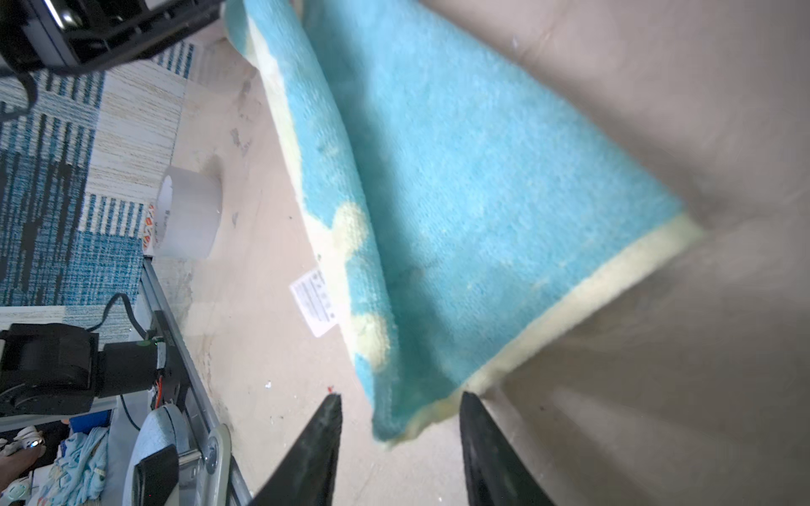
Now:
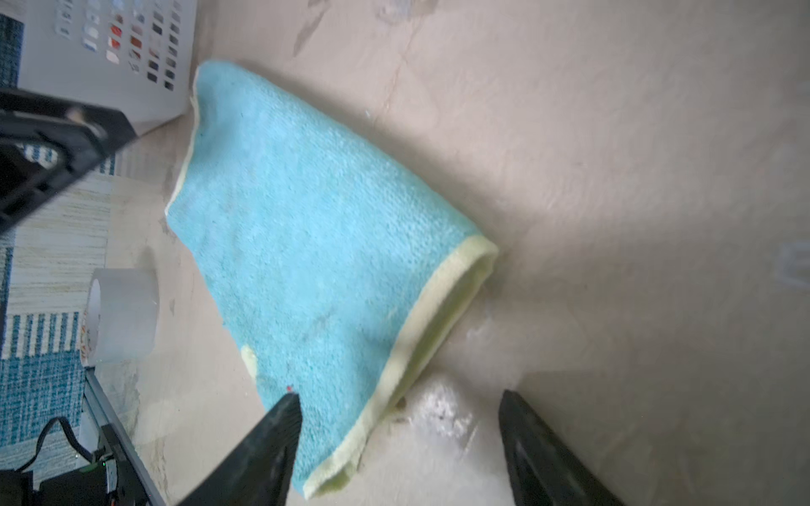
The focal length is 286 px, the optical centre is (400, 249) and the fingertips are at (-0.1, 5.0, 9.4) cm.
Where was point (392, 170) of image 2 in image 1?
[570, 111]
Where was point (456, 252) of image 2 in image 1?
[664, 229]
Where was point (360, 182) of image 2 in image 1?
[519, 119]
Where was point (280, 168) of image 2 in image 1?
[397, 90]
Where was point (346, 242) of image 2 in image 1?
[475, 189]
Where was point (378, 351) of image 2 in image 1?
[504, 320]
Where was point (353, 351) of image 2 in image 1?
[459, 312]
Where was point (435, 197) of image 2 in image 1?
[628, 156]
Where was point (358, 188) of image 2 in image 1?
[514, 126]
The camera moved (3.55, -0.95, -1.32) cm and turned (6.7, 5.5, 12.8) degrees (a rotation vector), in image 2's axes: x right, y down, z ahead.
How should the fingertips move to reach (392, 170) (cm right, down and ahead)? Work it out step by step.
Same point in image 1: (570, 111)
Lens distortion: small
Corrected for the turn = (570, 111) rotated by (-6.7, -5.5, -12.8) degrees = (500, 127)
Disparity in x = 500 - 392 = 108 px
Pixels from centre = 500 - 400 = 100 px
Depth = (focal length * move right - pixels from centre * move ahead) / disparity = (286 * 3.55 - 100 * (-1.32)) / 108 = (1015.3 - (-132)) / 108 = 1147.3 / 108 = 10.6 cm
Right of the camera ~ -0.3 cm
Down from the camera ~ -2.7 cm
Offset = (right, down, depth) - fingertips = (-0.3, -2.7, 10.6) - (-0.1, 5.0, 9.4) = (-0.2, -7.7, 1.2) cm
Between the fingers? no
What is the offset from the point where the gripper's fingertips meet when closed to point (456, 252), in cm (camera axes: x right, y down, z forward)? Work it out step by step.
Same point in image 1: (664, 229)
Lens distortion: small
Corrected for the turn = (664, 229) rotated by (-6.7, -5.5, -12.8) degrees = (608, 212)
Disparity in x = 608 - 456 = 152 px
Pixels from centre = 608 - 400 = 208 px
Depth = (focal length * move right - pixels from centre * move ahead) / disparity = (286 * 3.55 - 208 * (-1.32)) / 152 = (1015.3 - (-274.56)) / 152 = 1289.86 / 152 = 8.5 cm
Right of the camera = (x - centre x) * depth / focal length = (456 - 400) * 8.5 / 286 = 1.7 cm
Down from the camera = (y - centre y) * depth / focal length = (252 - 249) * 8.5 / 286 = 0.1 cm
Offset = (right, down, depth) - fingertips = (1.7, 0.1, 8.5) - (-0.1, 5.0, 9.4) = (1.8, -4.9, -0.9) cm
Between the fingers? no
